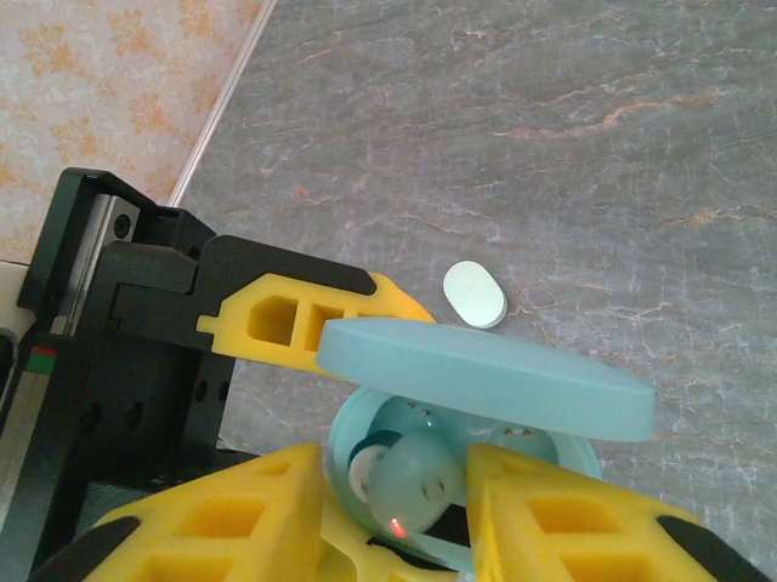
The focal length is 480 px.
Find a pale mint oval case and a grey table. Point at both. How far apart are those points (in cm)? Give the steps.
Pale mint oval case: at (474, 295), depth ≈ 39.2 cm
Grey table: at (583, 146), depth ≈ 40.7 cm
Gap across the image ≈ 16.1 cm
Depth gap = 40.7 - 39.2 = 1.5 cm
Straight-line distance = √(gap across the image² + depth gap²) = √(16.1² + 1.5²) = 16.2 cm
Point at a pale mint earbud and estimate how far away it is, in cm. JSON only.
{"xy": [419, 479], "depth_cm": 9.4}
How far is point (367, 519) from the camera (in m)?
0.104
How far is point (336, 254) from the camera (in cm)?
48.4
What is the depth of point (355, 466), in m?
0.105
